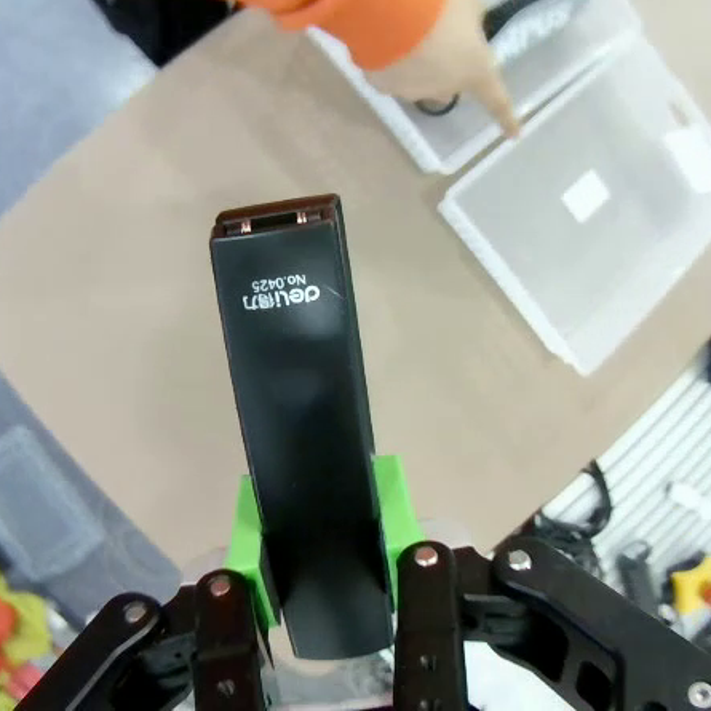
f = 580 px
How much is the width of the black stapler?
Answer:
Around 3 cm, I'd say.
